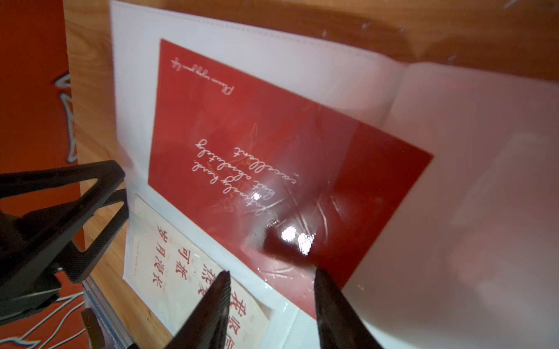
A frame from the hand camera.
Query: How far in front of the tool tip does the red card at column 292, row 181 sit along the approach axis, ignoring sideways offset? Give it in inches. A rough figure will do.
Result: About 1 inch.
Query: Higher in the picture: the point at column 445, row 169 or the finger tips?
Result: The point at column 445, row 169 is higher in the picture.
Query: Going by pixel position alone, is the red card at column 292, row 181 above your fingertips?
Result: Yes.
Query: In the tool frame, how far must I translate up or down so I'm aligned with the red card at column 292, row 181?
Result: Move the gripper 3.9 cm up.
